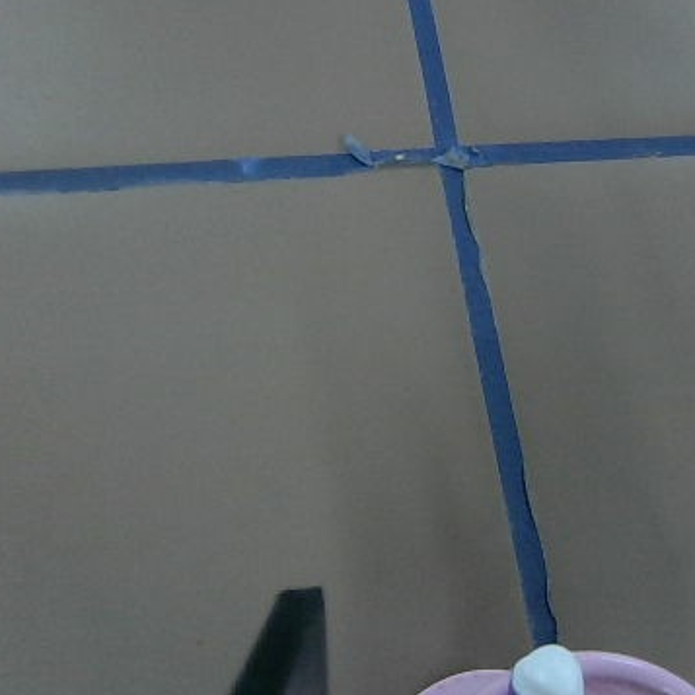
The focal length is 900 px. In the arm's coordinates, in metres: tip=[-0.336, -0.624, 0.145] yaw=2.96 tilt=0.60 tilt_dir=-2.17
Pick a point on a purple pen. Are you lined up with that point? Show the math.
Purple pen: pixel (548, 684)
Spot straight below the gripper: (406, 658)
Offset right in the image ≈ 0.010 m
Offset up in the image ≈ -0.010 m
Image right, in the arm's axes = (cos(yaw), sin(yaw)) = (cos(2.96), sin(2.96)) = (-0.984, 0.181)
Image up, in the arm's axes = (-sin(yaw), cos(yaw)) = (-0.181, -0.984)
Move = offset right * image right + offset up * image up = 0.010 * (-0.984, 0.181) + (-0.010) * (-0.181, -0.984) = (-0.008, 0.012) m
Goal = tip + move = (-0.336, -0.624) + (-0.008, 0.012) = (-0.344, -0.612) m
Length of the move = sqrt((-0.008)^2 + 0.012^2) = 0.014 m
Lined up (within 0.02 m)? 0.014 < 0.02, so yes
